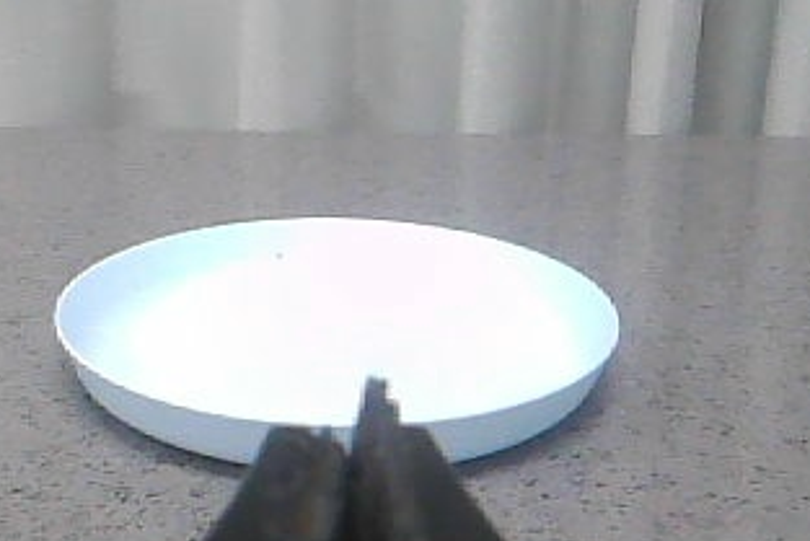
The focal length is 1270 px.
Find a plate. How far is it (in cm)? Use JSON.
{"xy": [335, 332], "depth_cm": 45.2}
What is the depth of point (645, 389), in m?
0.42
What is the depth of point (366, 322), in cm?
46.1
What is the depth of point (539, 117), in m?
0.78
